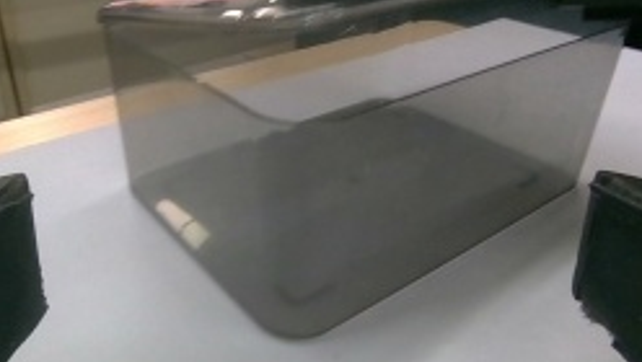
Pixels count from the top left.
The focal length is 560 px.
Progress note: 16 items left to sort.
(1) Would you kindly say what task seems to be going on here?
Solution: Possibly approaching or handling a plastic container
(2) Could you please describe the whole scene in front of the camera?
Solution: A see-through, smoky grey plastic container sits on a pale tabletop, with a small cream-coloured piece visible near its lower left edge. Two dark gripper fingers reach in from the left and right sides of the view. Part of a wooden-looking surface and a beige background can be seen behind the container.
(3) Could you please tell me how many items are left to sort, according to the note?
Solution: According to the note, 16 items are left to sort.
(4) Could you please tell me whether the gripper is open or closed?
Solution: The gripper is open, with its two fingers spread wide apart.
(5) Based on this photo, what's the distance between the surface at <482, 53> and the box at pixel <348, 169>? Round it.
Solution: Straight line: 22 cm.
